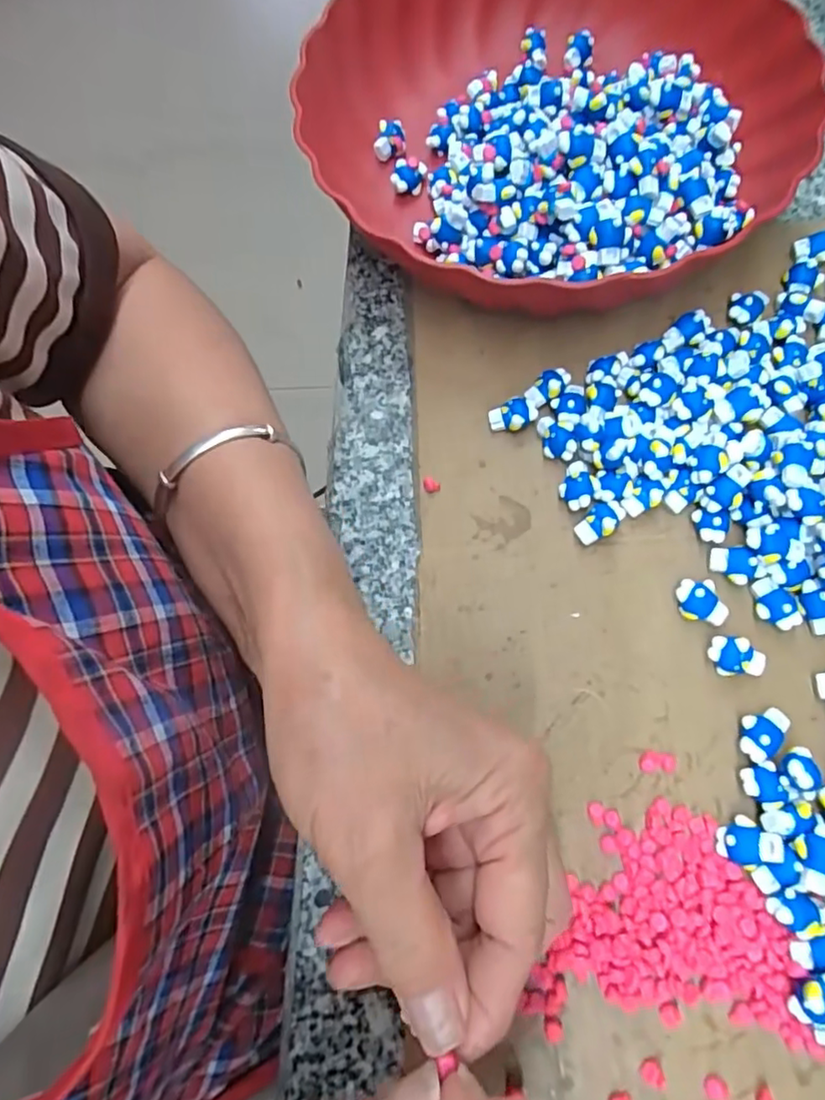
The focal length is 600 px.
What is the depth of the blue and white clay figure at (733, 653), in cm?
24.0
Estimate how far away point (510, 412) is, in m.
0.271
